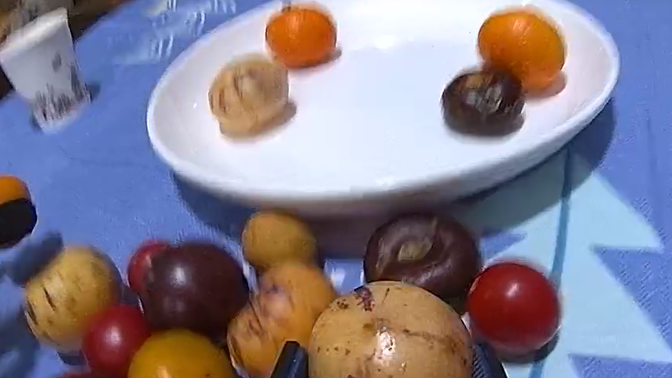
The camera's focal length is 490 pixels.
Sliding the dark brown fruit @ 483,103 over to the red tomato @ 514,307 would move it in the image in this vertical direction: down.
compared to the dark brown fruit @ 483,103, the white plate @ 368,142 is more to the left in this shot.
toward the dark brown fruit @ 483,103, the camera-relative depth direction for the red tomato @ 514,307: farther
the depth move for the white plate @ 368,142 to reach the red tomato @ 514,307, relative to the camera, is closer
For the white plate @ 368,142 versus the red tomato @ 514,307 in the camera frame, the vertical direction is up.
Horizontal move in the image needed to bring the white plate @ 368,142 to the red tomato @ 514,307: right.
